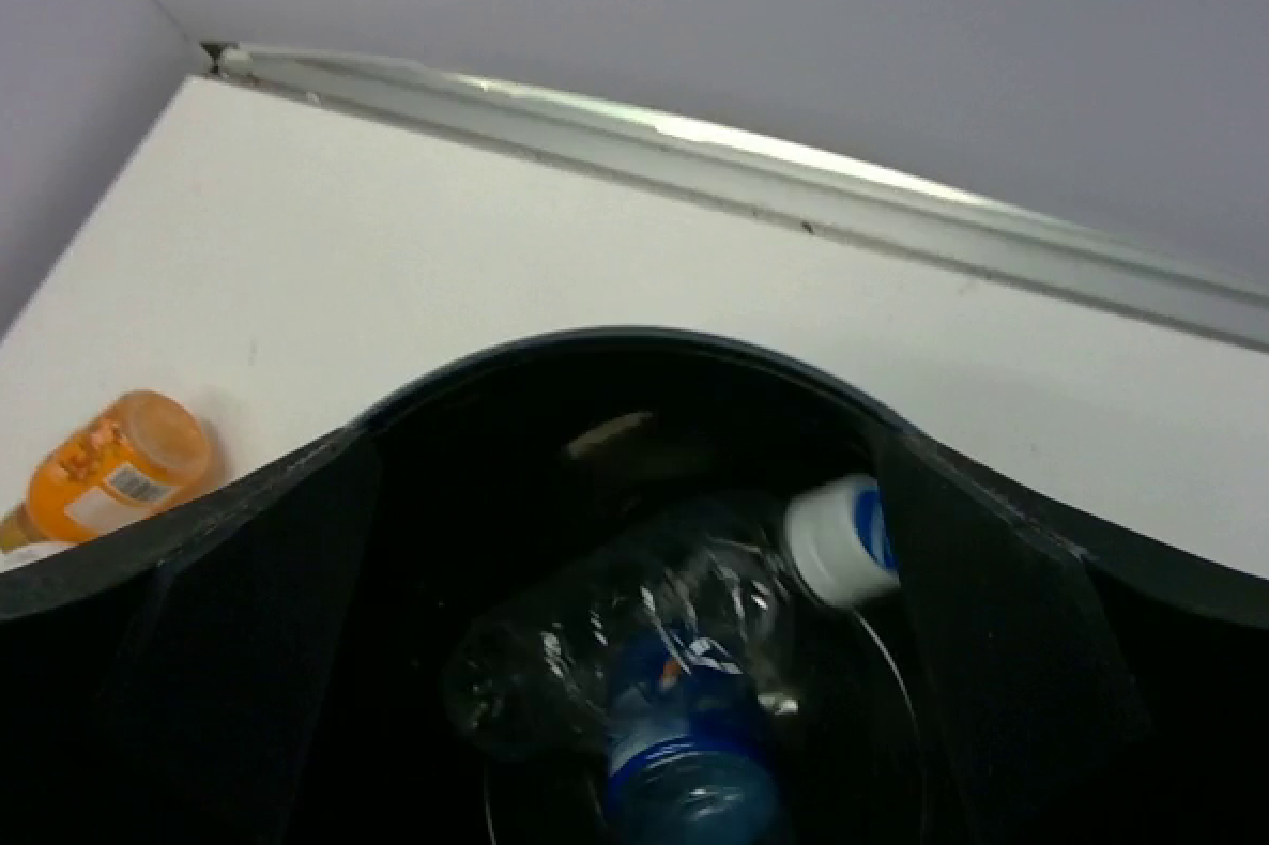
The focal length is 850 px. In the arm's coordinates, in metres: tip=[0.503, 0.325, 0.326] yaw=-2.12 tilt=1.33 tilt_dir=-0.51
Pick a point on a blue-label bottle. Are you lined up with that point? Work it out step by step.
Blue-label bottle: pixel (673, 674)
Where the gripper would land if it went straight down: (697, 596)
Offset right in the image ≈ -0.010 m
Offset up in the image ≈ -0.024 m
Image right, in the arm's axes = (cos(yaw), sin(yaw)) = (cos(-2.12), sin(-2.12)) = (-0.522, -0.853)
Image up, in the arm's axes = (-sin(yaw), cos(yaw)) = (0.853, -0.522)
Move = offset right · image right + offset up · image up = -0.010 · (-0.522, -0.853) + (-0.024) · (0.853, -0.522) = (-0.015, 0.021) m
New position = tip + move = (0.503, 0.325) + (-0.015, 0.021) = (0.488, 0.346) m
Distance to move = √((-0.015)² + 0.021²) = 0.026 m
Lined up (within 0.02 m)? 0.026 ≥ 0.02, so no
